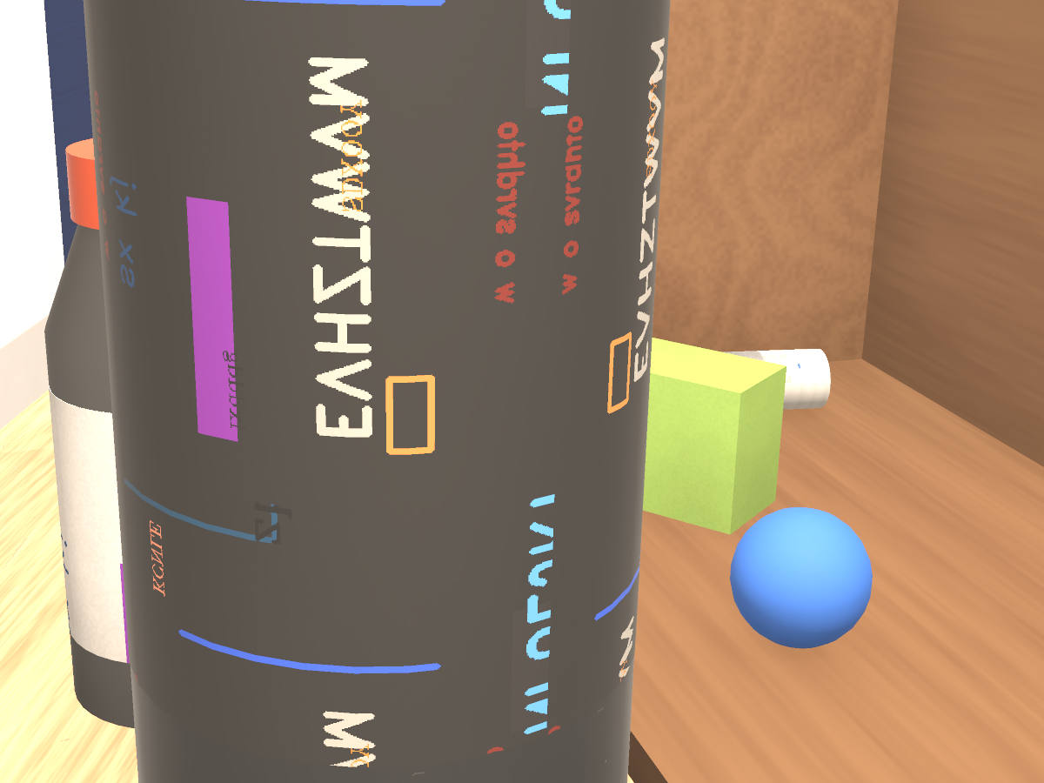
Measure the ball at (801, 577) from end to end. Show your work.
True size ≈ 2.9 cm
Endpoints: (730, 577), (872, 577)
Apparent size = 872 − 730 = 142 px
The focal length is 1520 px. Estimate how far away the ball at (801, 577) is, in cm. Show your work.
Depth = focal length × true size ÷ apparent size = 1520 × 2.9 ÷ 142 = 31.0 cm
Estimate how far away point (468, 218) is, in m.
0.202
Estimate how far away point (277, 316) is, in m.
0.205
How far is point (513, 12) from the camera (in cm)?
19.6
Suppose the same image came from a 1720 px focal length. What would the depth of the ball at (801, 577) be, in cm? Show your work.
Depth = focal length × true size ÷ apparent size = 1720 × 2.9 ÷ 142 = 35.1 cm
